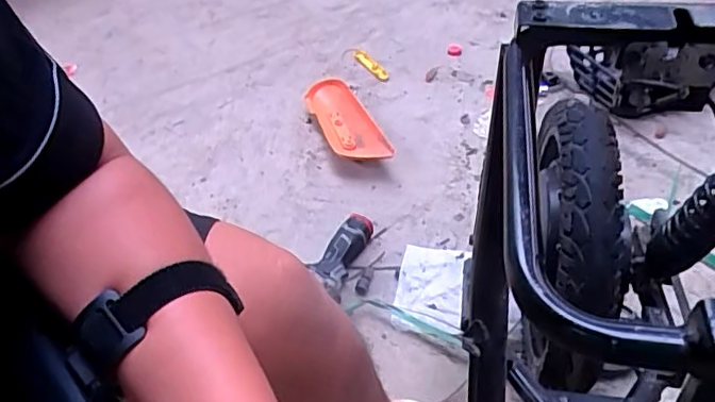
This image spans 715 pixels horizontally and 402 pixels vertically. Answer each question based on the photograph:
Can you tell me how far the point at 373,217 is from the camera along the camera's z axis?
1.154m

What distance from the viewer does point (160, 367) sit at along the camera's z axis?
308 millimetres

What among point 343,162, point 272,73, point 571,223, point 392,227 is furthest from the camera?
point 272,73

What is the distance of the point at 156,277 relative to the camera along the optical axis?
0.340 metres

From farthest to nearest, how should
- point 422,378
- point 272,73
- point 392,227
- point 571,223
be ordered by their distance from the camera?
point 272,73 > point 392,227 > point 422,378 > point 571,223

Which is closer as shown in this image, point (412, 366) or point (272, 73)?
point (412, 366)

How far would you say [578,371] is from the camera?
643 millimetres

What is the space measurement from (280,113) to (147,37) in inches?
24.59

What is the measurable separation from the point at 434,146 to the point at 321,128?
0.843 ft

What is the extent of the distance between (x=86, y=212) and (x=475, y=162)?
0.978 m

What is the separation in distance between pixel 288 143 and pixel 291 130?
5.3 centimetres

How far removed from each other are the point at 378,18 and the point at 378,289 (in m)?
0.865

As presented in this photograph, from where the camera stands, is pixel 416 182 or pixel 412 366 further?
pixel 416 182

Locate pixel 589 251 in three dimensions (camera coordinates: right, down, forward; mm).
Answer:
(238, 52, 613)

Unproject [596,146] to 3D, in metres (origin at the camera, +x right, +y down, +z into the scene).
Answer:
(0.259, -0.059, 0.650)

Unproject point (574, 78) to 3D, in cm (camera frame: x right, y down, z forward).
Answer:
(49.2, -27.9, 136.1)

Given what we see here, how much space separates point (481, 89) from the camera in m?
1.387

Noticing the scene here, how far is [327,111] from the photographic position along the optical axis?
1352 millimetres

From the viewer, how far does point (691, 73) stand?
1.413 ft

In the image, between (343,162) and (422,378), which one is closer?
(422,378)

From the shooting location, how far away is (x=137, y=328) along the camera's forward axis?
0.320m

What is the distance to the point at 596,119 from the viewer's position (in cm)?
67.4

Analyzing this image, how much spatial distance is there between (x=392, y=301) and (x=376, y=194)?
0.257 m
